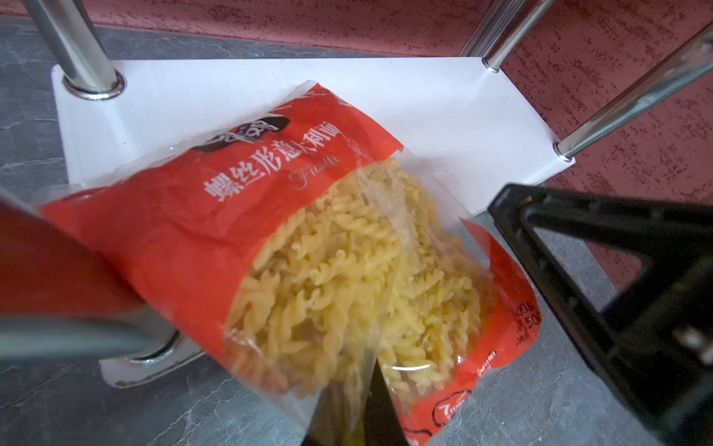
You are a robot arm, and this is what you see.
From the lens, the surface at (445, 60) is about 14 in away.
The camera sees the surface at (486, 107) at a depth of 13 in.
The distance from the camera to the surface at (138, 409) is 6 in.
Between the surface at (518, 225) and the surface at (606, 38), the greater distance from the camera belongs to the surface at (606, 38).
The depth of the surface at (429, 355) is 4 in.
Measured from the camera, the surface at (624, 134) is 15 in away.
